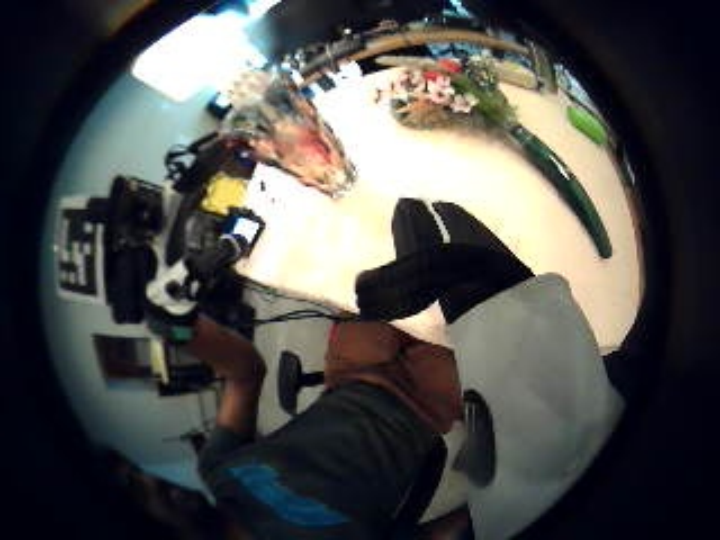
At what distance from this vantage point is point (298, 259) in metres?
0.357

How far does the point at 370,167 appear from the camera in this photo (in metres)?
0.297

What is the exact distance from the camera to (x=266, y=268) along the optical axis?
39.9 cm

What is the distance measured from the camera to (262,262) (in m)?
0.406

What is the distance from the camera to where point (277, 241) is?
0.384 metres

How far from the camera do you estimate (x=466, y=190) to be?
0.732 ft

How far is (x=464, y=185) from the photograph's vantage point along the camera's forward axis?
22.4cm
